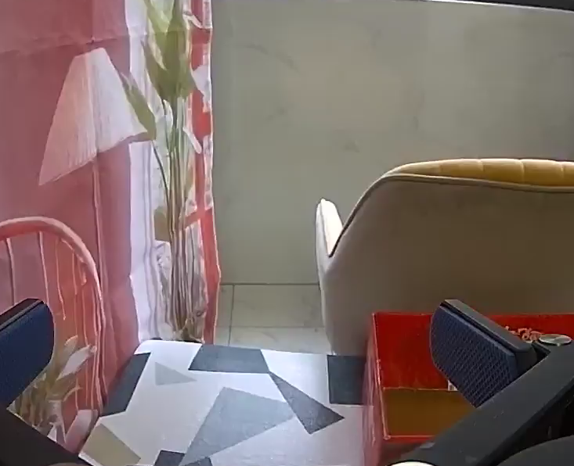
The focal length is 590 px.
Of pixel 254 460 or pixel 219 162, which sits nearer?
pixel 254 460

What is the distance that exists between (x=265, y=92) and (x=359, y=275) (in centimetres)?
121.5

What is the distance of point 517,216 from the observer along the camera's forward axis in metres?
0.672

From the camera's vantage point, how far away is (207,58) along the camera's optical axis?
1.058 m

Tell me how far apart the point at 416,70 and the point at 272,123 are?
1.708ft

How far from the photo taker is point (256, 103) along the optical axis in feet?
6.252

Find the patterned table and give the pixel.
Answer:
(234,410)

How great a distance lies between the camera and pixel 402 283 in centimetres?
77.2

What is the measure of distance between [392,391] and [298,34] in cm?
136.6

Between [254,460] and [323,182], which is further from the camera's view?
[323,182]

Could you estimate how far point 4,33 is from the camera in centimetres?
43.3

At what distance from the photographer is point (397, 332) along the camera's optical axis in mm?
722

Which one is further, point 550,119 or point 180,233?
point 550,119

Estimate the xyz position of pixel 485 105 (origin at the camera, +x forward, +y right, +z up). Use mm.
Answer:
(1929, 697, 429)

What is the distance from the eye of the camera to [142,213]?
2.732 ft

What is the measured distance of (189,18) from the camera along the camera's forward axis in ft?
3.032

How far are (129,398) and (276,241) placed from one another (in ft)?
4.569

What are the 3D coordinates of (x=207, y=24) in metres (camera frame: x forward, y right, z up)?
(1.030, -0.145, 0.386)
